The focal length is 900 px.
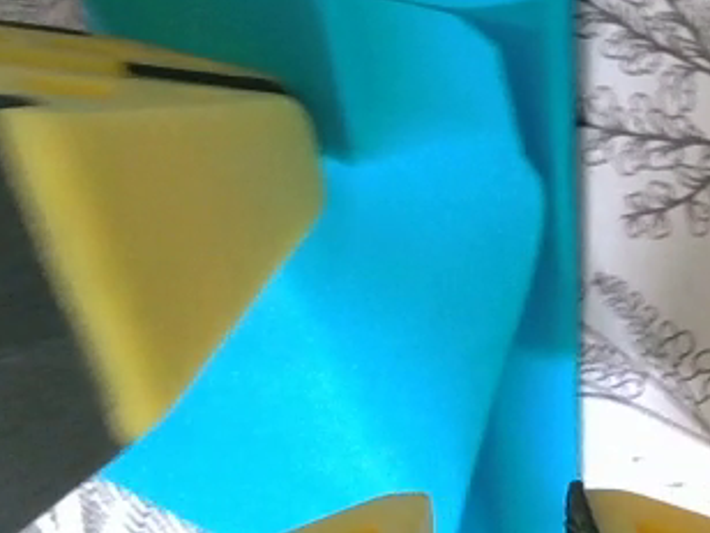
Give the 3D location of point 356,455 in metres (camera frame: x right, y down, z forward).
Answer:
(0.001, 0.029, 0.144)

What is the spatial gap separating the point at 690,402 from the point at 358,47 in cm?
5.7

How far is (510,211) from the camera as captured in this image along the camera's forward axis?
0.336 feet

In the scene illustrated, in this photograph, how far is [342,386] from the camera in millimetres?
139

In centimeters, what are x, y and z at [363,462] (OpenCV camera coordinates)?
(0.2, 3.0, 14.3)

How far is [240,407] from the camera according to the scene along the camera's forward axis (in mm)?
162

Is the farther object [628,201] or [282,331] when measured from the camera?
[282,331]

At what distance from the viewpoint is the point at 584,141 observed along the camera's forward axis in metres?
0.094

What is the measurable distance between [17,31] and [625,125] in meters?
0.085

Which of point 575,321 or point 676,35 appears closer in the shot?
point 676,35

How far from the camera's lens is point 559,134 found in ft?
0.309

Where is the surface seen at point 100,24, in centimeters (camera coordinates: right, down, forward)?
(-3.9, -3.8, 14.5)

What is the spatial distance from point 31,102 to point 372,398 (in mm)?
67

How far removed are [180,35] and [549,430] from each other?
0.076m

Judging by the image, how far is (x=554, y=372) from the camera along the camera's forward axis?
0.108 metres

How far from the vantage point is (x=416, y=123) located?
0.349 ft

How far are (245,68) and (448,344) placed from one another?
0.153ft

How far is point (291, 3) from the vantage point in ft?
0.377

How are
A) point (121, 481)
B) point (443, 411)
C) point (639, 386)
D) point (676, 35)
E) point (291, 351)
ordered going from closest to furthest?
point (676, 35), point (639, 386), point (443, 411), point (291, 351), point (121, 481)

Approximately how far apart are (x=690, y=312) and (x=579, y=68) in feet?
0.094

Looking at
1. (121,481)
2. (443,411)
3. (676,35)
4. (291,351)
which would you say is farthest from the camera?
(121,481)

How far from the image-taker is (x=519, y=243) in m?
0.103

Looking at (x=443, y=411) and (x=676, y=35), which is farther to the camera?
(x=443, y=411)
